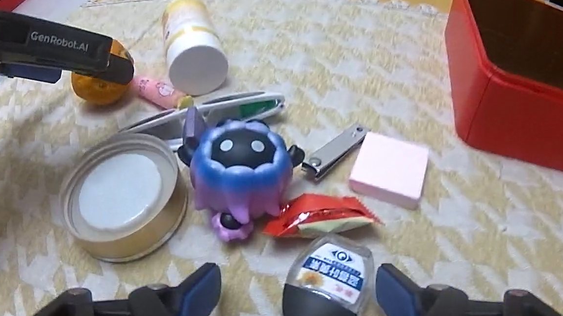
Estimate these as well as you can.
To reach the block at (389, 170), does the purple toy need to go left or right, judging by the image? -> Right
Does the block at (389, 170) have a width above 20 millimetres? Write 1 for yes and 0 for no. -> 1
